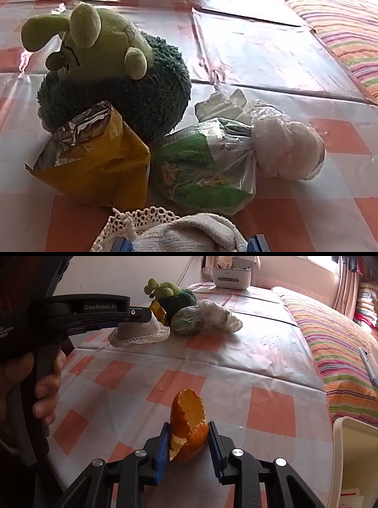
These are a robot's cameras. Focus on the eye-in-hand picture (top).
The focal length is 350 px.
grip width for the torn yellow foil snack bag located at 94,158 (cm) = 6.5
